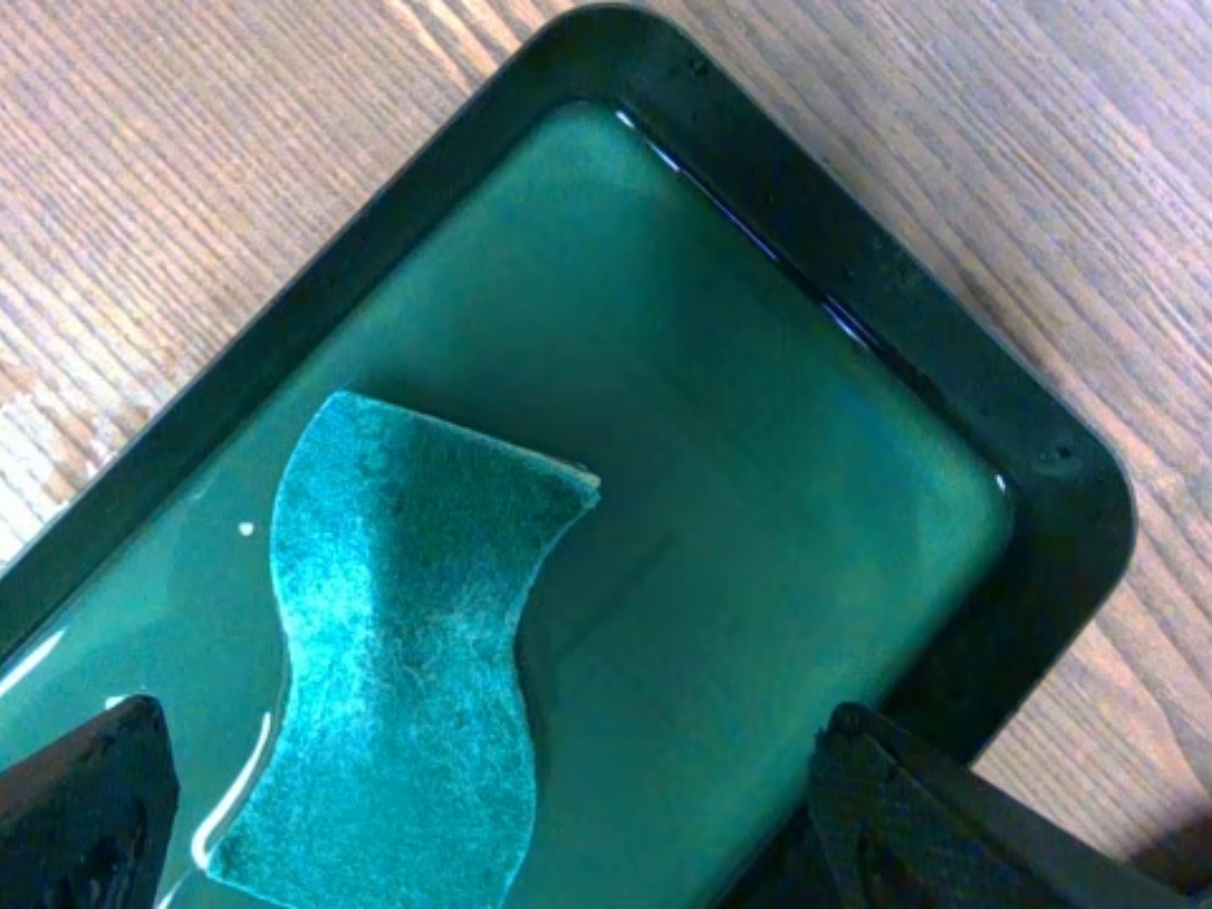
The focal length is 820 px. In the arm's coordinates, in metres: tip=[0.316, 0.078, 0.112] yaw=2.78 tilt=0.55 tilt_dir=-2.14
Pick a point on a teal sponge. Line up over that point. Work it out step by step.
Teal sponge: at (402, 629)
Spot straight below the gripper: (439, 630)
Offset right in the picture ≈ -0.009 m
Offset up in the picture ≈ 0.000 m
Picture right, in the arm's axes = (cos(yaw), sin(yaw)) = (cos(2.78), sin(2.78)) = (-0.935, 0.354)
Picture up, in the arm's axes = (-sin(yaw), cos(yaw)) = (-0.354, -0.935)
Move = offset right × picture right + offset up × picture up = -0.009 × (-0.935, 0.354) + 0.000 × (-0.354, -0.935) = (0.008, -0.003) m
Target = tip + move = (0.316, 0.078) + (0.008, -0.003) = (0.324, 0.075) m
Length of the move = √(0.008² + (-0.003)²) = 0.009 m
Lined up to begin with (within 0.02 m)? 0.009 < 0.02, so yes
